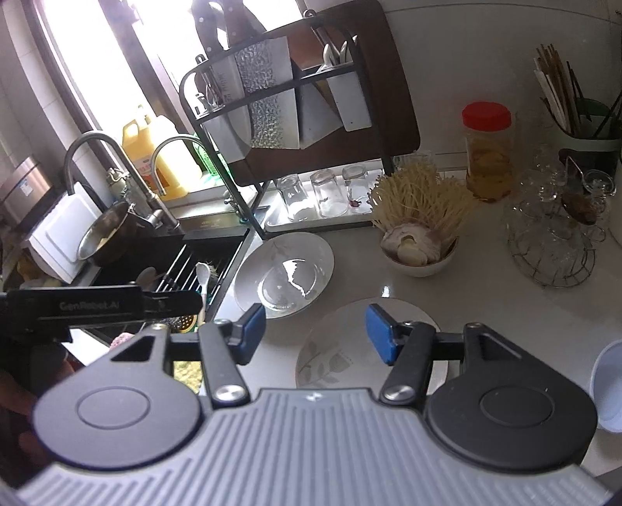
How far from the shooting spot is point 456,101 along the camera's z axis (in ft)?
1.45

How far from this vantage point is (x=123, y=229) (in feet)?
2.61

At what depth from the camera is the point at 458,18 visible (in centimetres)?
32.8

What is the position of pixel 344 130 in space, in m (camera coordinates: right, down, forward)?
(0.049, -0.180, 0.451)

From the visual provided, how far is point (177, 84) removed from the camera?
702mm

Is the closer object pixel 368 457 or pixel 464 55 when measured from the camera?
pixel 368 457

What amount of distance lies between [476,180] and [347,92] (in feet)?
0.96

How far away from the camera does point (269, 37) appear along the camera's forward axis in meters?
0.32

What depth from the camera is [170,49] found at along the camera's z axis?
608 mm

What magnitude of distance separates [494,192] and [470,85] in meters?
0.20

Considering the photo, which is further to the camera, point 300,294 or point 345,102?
point 300,294

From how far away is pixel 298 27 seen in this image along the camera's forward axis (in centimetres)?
32.6

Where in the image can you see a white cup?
(608, 385)

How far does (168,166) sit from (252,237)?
1.268 ft

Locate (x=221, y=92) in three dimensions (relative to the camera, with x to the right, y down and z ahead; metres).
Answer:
(-0.147, -0.231, 0.390)

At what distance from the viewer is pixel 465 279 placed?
381 millimetres

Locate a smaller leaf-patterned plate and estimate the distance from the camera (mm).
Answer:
(341, 334), 371 mm

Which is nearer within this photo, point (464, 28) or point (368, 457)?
point (368, 457)

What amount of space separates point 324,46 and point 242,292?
0.42 m
